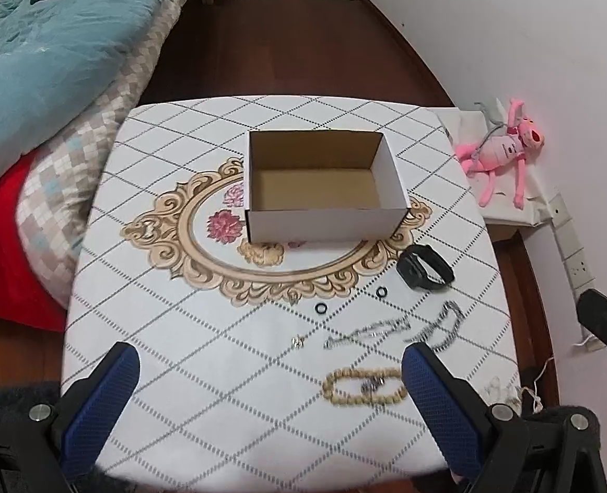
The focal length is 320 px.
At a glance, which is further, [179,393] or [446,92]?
[446,92]

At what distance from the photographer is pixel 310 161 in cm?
41.9

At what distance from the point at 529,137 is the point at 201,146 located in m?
0.828

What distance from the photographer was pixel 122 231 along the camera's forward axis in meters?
0.362

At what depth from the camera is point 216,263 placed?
0.357m

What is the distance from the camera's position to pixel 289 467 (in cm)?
26.5

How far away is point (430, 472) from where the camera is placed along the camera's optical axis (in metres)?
0.277

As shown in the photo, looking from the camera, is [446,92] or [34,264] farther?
[446,92]

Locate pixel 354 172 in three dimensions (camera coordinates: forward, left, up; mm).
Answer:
(436, -72, 103)

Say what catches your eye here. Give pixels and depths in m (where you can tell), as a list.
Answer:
- grey chain bracelet [442, 327]
- blue quilt [6, 69]
- pink plush toy [504, 150]: 0.764 m
- tan bead bracelet [363, 386]
- black watch band [424, 267]
- silver chain [366, 333]

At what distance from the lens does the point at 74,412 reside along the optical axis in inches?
2.32

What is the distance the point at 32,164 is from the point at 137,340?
1.092 ft

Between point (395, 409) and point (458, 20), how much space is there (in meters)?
1.347

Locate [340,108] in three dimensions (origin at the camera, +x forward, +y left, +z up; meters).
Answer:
(0.502, -0.067, 0.230)

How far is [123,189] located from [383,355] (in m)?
0.397

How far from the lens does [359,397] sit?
0.305m

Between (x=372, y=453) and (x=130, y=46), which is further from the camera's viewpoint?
(x=130, y=46)

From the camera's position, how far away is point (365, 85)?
1.271m
